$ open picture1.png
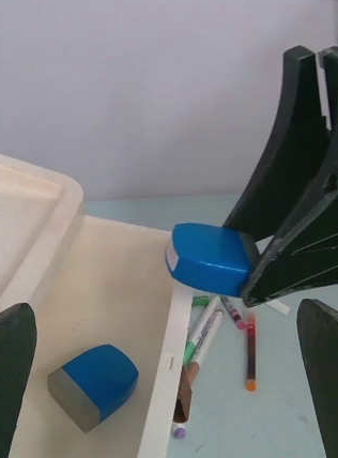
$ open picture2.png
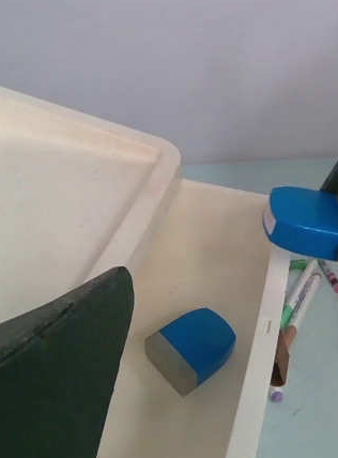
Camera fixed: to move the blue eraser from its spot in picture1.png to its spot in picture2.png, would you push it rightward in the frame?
yes

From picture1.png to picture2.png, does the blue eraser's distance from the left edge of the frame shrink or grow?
grow

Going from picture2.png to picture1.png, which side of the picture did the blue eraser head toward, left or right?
left

